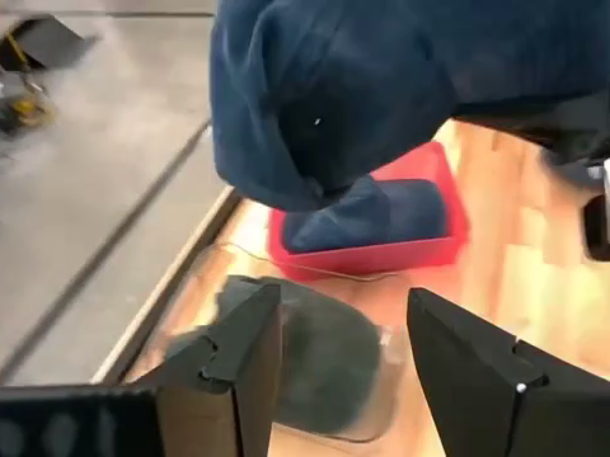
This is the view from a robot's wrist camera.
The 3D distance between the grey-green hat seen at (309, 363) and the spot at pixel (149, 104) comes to 264 centimetres.
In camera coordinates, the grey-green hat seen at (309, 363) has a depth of 41 centimetres.
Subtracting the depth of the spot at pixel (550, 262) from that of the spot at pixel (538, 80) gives -31 centimetres.
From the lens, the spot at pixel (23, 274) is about 192 centimetres away.
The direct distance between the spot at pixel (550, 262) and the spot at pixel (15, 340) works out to 194 centimetres.
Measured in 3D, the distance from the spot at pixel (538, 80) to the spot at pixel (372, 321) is 36 centimetres.
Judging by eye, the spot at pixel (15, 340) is 168 centimetres from the camera.
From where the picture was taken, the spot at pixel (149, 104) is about 267 centimetres away.
